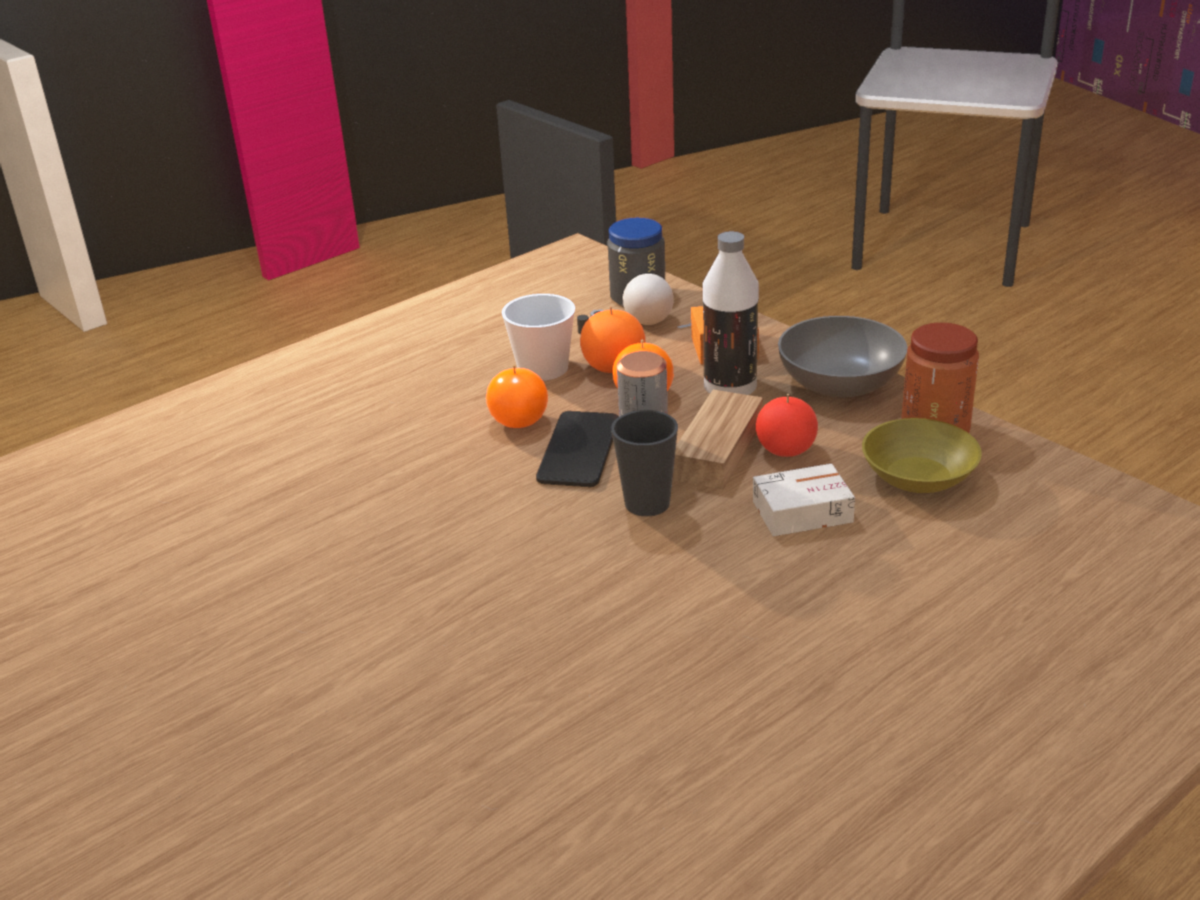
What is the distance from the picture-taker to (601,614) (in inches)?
51.14

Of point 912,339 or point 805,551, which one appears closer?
point 805,551

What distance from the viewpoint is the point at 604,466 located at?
59.54 inches

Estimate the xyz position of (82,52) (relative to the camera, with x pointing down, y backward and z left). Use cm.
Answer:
(-99.4, -338.0, 129.4)

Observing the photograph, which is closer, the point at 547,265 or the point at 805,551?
the point at 805,551

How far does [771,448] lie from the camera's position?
149.4 cm

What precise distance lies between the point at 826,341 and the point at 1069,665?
1.956ft

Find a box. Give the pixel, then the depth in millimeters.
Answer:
(803,499), 1387 millimeters

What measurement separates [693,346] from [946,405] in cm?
37.6

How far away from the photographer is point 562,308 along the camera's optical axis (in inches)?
66.83

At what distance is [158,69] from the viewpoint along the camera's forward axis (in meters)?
3.474

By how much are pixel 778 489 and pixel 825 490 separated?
48 mm

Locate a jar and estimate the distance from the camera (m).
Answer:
(634,253), 1.790 m

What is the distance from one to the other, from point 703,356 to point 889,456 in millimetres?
305

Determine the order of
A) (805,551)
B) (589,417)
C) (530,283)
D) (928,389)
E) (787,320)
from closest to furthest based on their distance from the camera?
(805,551) → (928,389) → (589,417) → (530,283) → (787,320)

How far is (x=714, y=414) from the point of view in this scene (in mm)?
1533

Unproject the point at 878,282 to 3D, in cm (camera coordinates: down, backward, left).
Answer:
(-42.5, -343.0, -70.7)

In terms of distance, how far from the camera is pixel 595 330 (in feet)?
5.420

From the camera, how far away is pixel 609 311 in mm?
1673
